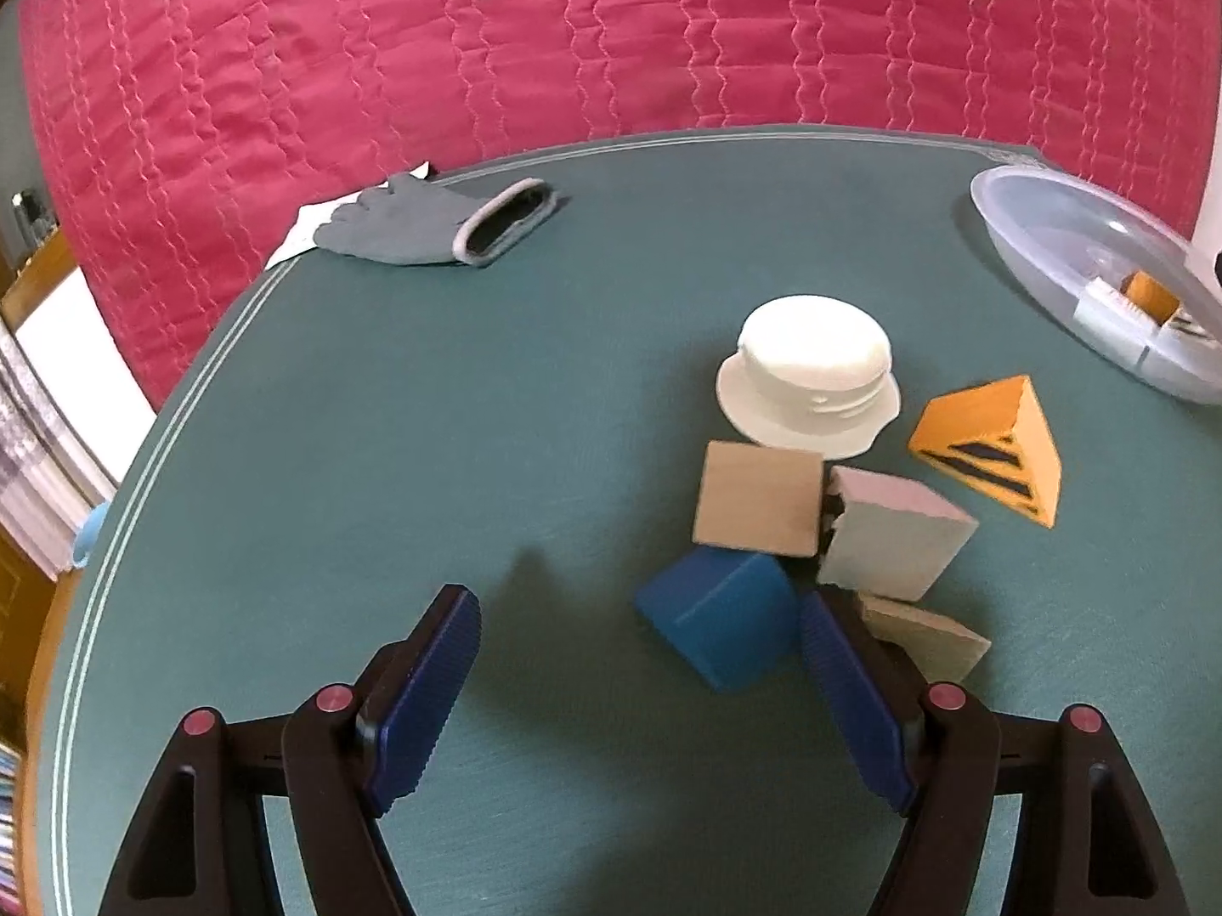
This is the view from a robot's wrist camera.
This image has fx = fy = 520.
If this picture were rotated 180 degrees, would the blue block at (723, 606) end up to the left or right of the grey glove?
Left
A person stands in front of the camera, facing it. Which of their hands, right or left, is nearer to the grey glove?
Right
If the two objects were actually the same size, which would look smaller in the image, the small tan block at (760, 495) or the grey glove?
The grey glove
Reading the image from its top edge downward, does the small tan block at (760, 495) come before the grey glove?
No
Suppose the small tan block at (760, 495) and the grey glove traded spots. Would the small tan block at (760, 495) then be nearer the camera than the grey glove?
No
